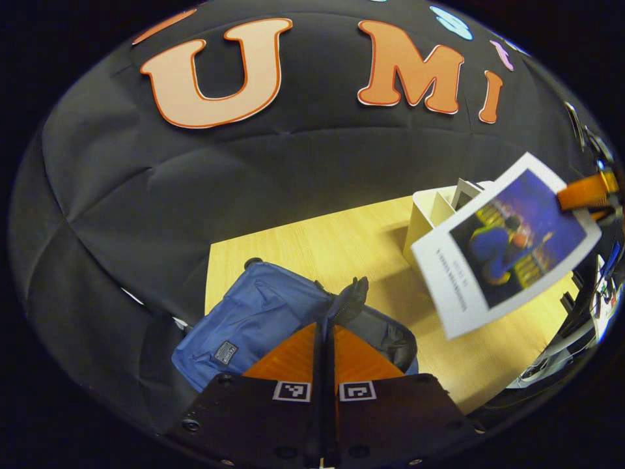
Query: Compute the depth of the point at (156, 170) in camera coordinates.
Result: Close to 39.6 centimetres.
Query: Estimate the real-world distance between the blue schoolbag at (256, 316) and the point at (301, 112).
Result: About 48.7 centimetres.
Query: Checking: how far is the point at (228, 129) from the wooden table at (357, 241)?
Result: I get 47.5 centimetres.
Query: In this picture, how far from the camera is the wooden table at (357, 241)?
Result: About 58.5 centimetres from the camera.
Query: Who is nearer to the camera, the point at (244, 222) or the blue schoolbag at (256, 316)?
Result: The blue schoolbag at (256, 316), I think.
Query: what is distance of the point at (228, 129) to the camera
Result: Depth: 38.7 centimetres.
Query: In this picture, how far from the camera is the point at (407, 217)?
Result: Estimated at 62.8 centimetres.
